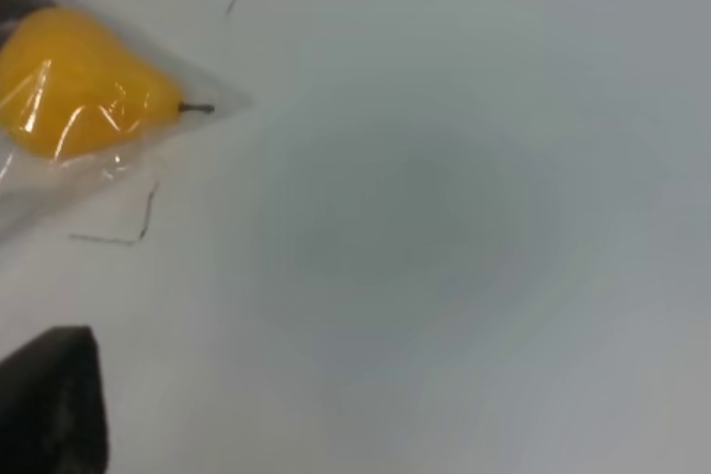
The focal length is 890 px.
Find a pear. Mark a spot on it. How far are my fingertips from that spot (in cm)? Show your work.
Where the fingertips would meet: at (427, 380), depth ≈ 12.0 cm
Pear: at (62, 86), depth ≈ 46.9 cm
Forward = object depth − fingertip depth = 46.9 − 12.0 = 34.9 cm
Right of the fingertips ≈ -18.4 cm
Down from the fingertips ≈ -6.8 cm
Straight-line distance = √(forward² + right² + down²) = √(34.9² + (-18.4)² + (-6.8)²) = 40.0 cm
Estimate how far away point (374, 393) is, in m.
0.415
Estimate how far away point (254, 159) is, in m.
0.491
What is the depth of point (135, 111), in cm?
48.1
